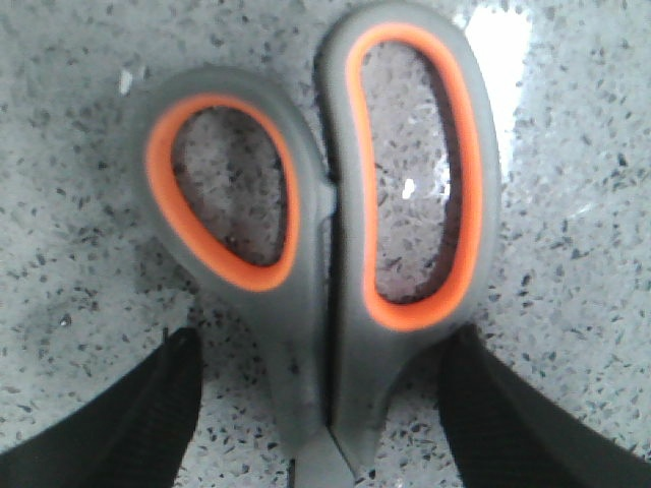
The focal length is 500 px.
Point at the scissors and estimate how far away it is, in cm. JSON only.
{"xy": [336, 355], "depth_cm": 11.9}
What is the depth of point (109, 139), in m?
0.12
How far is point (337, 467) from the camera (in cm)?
12.9
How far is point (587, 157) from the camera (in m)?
0.12
